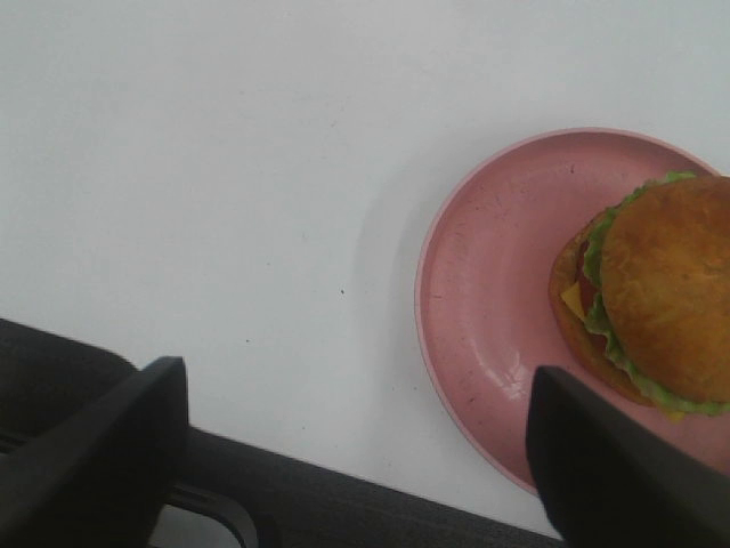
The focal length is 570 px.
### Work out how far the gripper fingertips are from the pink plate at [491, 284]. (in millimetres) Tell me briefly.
Around 212mm, I'd say.

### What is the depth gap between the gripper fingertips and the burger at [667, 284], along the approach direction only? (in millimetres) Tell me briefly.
114mm or so.

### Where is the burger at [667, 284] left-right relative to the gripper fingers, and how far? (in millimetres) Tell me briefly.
Roughly 127mm to the right for the burger at [667, 284].

